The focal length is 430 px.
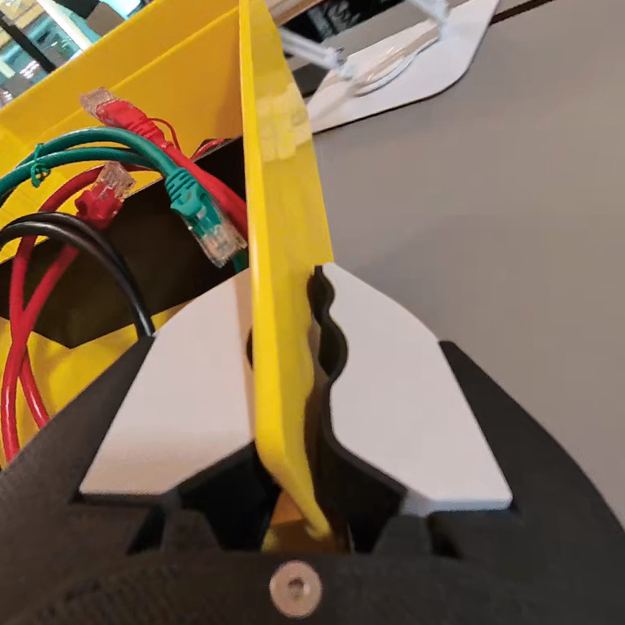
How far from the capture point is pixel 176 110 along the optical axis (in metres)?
0.288

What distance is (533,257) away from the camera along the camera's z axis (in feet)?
0.775

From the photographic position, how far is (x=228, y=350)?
9.2cm

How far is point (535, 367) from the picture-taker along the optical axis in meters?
0.202

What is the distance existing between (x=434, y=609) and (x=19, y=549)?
0.053 metres

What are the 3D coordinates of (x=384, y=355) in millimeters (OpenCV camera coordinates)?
(15, 9, 93)

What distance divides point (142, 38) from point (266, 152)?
7.80 inches

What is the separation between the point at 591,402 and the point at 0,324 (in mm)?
306

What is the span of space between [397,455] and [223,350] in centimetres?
4.1

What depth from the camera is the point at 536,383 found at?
198 mm

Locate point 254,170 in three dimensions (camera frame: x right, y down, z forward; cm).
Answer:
(-1.6, -4.0, 11.8)

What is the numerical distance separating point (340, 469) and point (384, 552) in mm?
16

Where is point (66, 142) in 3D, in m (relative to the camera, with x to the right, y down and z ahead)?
(-0.111, -0.077, 0.187)

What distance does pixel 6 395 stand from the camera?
7.71 inches

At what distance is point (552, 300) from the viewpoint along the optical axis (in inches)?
8.49

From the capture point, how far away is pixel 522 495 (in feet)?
0.224

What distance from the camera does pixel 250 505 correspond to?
0.078 m
